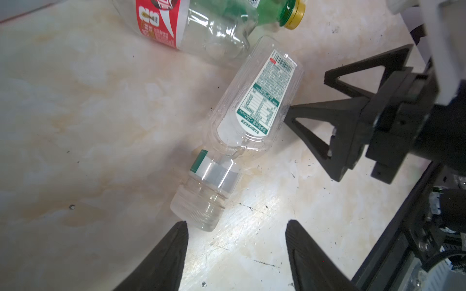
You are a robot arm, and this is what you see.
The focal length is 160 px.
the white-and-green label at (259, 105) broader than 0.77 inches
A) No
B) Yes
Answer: B
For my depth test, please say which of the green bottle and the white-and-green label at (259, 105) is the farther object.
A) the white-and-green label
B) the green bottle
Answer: B
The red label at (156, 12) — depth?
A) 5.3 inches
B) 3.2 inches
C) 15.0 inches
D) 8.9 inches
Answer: A
